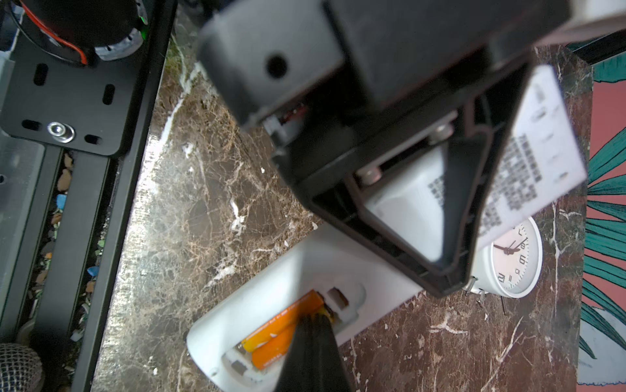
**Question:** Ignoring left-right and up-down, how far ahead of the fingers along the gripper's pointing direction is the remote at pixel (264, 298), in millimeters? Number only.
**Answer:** 6

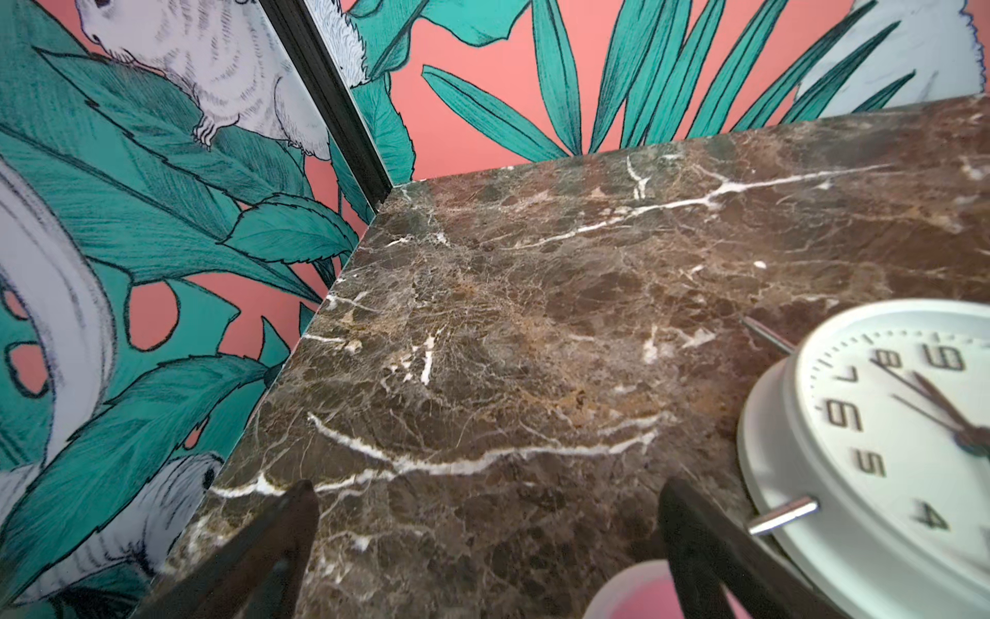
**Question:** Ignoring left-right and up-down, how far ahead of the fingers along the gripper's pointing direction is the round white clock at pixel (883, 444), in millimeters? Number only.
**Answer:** 23

